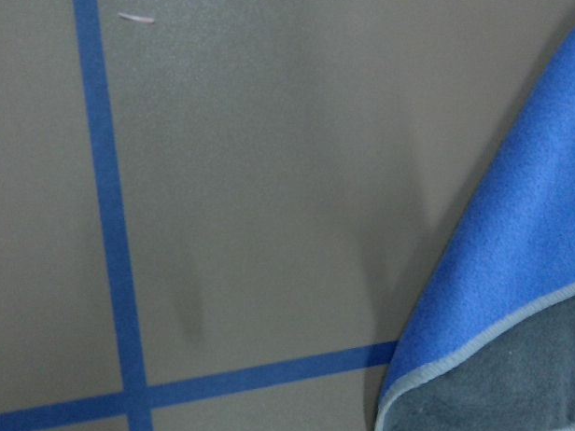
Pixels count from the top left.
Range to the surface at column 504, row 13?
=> ~21.3cm
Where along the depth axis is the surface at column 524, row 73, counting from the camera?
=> ~21.4cm
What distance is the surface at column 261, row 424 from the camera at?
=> ~19.6cm
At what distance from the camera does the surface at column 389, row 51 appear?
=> ~20.5cm
